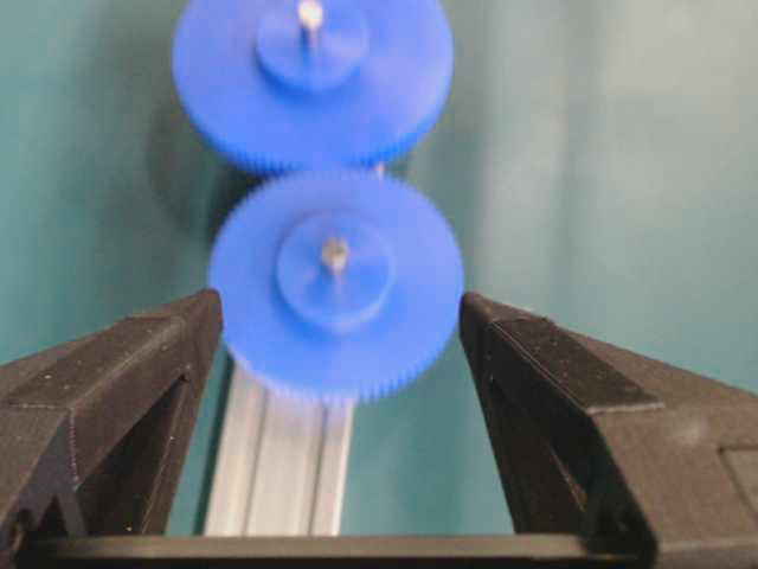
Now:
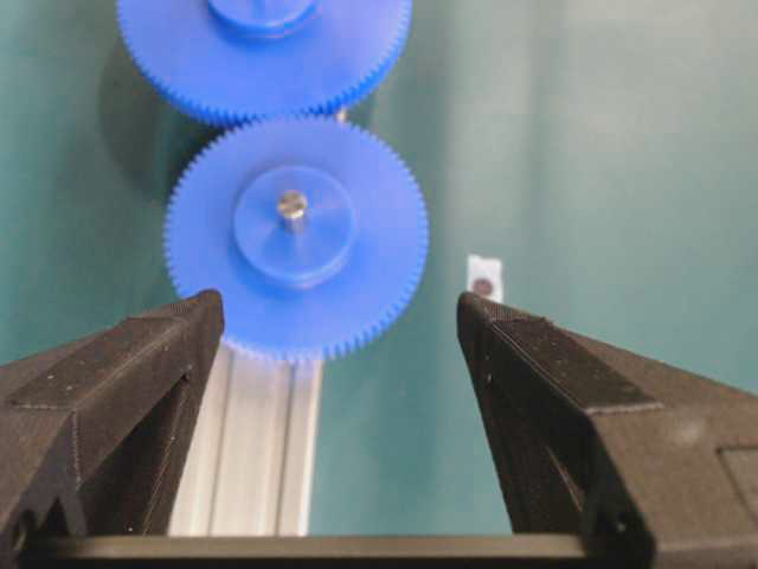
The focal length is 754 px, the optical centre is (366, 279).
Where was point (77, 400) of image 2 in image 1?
on the gripper
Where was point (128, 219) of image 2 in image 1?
[171, 260]
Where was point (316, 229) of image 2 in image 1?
[356, 275]
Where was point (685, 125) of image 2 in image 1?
[713, 191]
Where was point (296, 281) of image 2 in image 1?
[335, 325]
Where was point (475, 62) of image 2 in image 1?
[510, 124]
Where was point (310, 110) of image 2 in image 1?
[353, 164]
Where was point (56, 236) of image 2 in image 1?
[101, 273]
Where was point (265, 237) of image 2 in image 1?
[306, 281]
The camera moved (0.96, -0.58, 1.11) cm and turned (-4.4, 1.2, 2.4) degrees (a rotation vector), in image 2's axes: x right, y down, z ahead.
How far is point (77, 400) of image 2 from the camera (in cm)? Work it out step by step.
In image 1: it moves with the camera, so can't triangulate
Depth ~ 9.6 cm
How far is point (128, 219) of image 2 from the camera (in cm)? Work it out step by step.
In image 1: (171, 260)
Lens distortion: small
With the camera's turn undone = (171, 260) rotated by (4.4, -1.2, -2.4) degrees = (151, 210)
Disparity in x = 151 - 128 = 23 px
Pixels from centre = 151 - 366 = -215 px
Depth = (focal length * move right - pixels from centre * move ahead) / disparity = (754 * 0.96 - (-215) * 1.11) / 23 = (723.84 - (-238.65)) / 23 = 962.49 / 23 = 41.8 cm
